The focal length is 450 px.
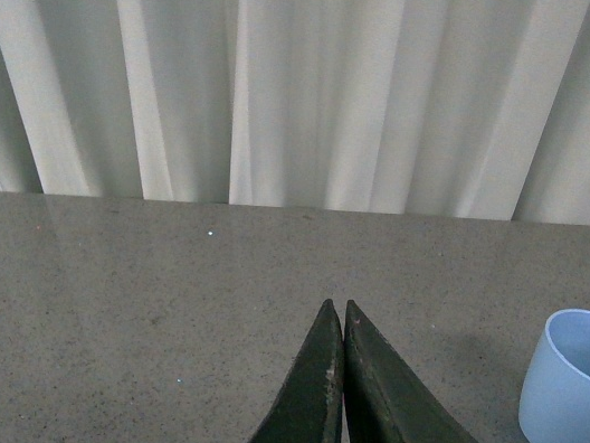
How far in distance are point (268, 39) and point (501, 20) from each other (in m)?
0.276

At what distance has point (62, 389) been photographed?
383 millimetres

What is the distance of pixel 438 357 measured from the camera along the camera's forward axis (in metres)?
0.440

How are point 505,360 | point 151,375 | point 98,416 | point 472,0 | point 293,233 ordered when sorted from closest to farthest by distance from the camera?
point 98,416 < point 151,375 < point 505,360 < point 472,0 < point 293,233

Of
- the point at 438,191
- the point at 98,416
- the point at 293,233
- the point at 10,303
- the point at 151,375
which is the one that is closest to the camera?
the point at 98,416

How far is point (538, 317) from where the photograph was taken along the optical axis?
49.8cm

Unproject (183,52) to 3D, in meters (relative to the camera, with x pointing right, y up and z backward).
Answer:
(-0.140, 0.213, -0.559)

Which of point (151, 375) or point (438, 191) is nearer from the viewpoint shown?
point (151, 375)

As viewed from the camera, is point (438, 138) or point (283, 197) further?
point (283, 197)

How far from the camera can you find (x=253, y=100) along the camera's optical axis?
56.4 cm

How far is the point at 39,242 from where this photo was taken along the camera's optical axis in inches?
22.53

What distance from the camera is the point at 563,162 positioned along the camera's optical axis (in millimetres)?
631

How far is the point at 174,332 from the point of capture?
0.450 meters

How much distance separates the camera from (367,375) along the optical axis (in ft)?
0.246

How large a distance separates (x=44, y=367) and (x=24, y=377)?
0.67 inches

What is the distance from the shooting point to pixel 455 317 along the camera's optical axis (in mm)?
492

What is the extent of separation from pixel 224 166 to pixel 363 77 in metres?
0.243

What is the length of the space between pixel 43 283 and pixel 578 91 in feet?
2.308

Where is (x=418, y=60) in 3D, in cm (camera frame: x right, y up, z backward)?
(15.1, 19.6, -54.6)

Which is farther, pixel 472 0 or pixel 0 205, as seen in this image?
pixel 0 205

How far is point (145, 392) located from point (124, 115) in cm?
39.7

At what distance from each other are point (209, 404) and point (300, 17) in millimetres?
441

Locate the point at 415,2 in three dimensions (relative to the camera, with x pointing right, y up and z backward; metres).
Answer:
(0.137, 0.248, -0.505)
